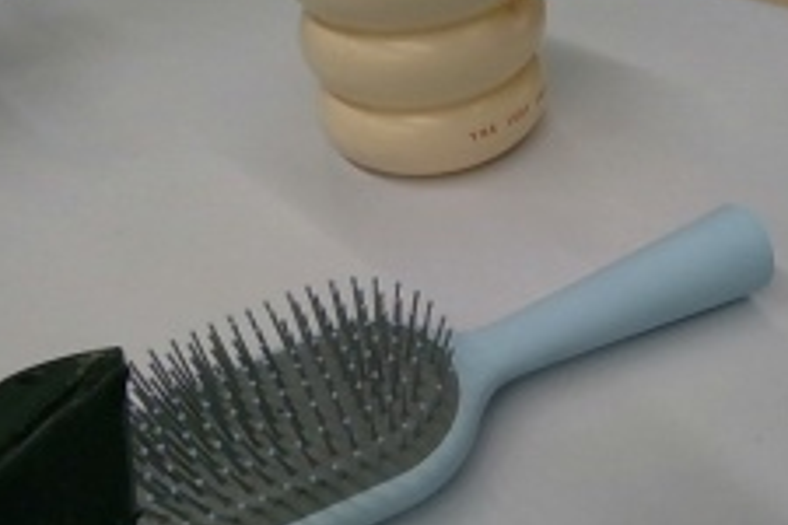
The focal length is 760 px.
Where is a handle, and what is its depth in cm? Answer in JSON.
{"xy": [702, 267], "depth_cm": 23.9}
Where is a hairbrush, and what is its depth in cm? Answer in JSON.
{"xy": [306, 414], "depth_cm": 21.3}
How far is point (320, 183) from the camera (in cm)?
33.4
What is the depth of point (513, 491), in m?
0.216
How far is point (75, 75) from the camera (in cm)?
44.5
